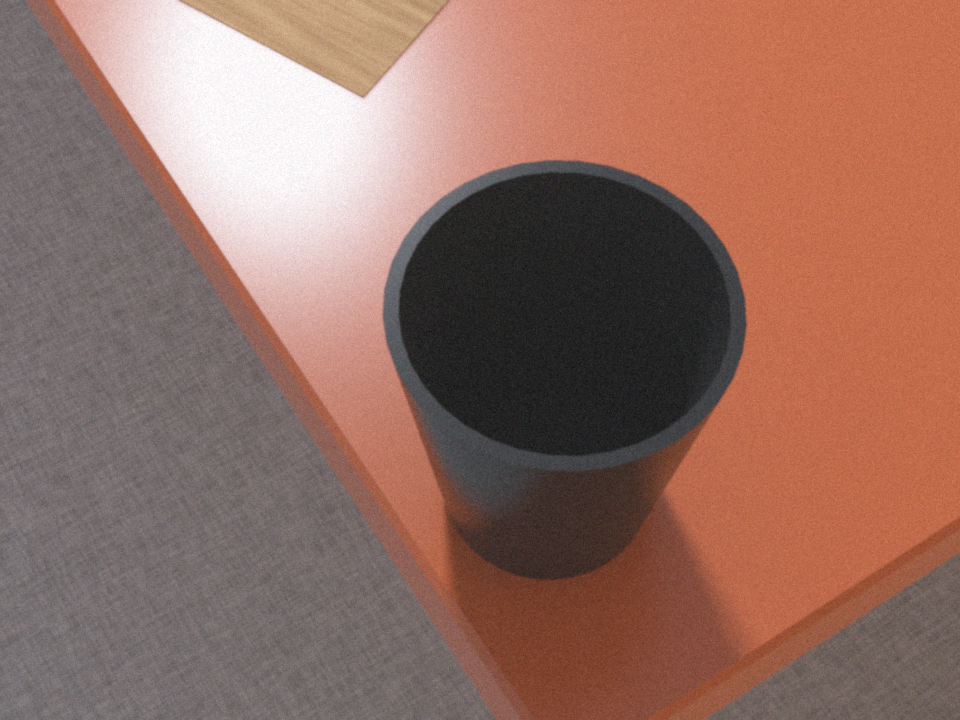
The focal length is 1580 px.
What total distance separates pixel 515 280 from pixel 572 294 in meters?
0.01

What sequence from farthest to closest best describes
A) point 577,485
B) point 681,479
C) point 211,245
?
point 211,245
point 681,479
point 577,485

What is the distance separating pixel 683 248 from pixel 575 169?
0.087 ft

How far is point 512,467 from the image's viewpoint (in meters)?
0.29

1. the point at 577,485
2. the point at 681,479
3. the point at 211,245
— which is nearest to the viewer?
the point at 577,485

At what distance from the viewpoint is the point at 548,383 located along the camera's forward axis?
0.37m

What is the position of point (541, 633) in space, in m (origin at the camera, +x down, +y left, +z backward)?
(0.060, -0.014, -0.350)

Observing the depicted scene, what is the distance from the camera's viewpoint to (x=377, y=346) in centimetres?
38.6

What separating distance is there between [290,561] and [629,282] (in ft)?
2.53

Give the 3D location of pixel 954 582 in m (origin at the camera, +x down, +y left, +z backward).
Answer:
(0.150, -0.320, -1.069)

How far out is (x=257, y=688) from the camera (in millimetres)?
1029

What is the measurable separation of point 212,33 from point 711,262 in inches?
7.37

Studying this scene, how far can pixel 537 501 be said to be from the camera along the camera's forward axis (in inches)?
11.88

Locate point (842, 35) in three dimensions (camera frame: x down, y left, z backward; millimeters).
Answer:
(-89, -100, -436)

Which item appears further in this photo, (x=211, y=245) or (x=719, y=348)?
(x=211, y=245)

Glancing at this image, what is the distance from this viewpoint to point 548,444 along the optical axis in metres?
0.37

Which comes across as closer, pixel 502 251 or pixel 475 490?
pixel 475 490

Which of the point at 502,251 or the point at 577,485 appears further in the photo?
the point at 502,251

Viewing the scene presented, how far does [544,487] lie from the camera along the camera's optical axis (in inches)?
11.53

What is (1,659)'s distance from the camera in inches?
40.84

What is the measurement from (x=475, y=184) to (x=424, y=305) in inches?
1.05

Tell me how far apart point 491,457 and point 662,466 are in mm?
35

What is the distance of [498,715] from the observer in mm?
363
